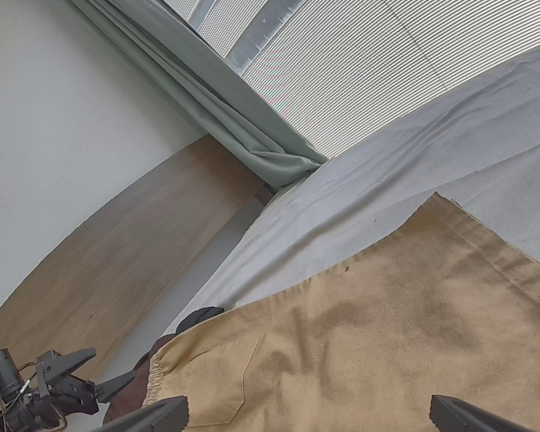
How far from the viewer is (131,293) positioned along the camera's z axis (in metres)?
0.850

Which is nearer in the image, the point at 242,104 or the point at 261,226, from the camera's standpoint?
the point at 261,226

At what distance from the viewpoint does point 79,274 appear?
787 mm

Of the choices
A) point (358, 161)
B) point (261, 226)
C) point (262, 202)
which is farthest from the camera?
point (262, 202)

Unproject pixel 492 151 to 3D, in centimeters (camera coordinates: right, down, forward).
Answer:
(28.1, -9.8, 27.0)

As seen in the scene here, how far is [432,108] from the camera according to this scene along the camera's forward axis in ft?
2.174

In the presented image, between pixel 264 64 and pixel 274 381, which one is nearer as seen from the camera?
pixel 274 381

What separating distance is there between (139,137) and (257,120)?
1.760 feet

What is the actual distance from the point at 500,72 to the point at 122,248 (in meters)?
1.288

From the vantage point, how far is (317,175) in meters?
1.029

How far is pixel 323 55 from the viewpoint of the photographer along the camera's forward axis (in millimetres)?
983

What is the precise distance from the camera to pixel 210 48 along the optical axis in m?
1.087

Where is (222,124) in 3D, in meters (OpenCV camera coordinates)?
(-0.219, -0.418, 1.208)

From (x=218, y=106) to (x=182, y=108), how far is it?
0.771 feet

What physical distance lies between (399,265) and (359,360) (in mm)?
108

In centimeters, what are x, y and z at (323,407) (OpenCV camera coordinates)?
(3.5, 13.4, 15.2)

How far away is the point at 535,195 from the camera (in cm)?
16.5

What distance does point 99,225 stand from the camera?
89.8 centimetres

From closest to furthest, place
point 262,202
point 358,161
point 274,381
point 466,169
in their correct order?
point 274,381, point 466,169, point 358,161, point 262,202

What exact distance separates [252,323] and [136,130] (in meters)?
1.153

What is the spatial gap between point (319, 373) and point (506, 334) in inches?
5.85

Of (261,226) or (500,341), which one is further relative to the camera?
(261,226)

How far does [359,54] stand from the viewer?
916 millimetres
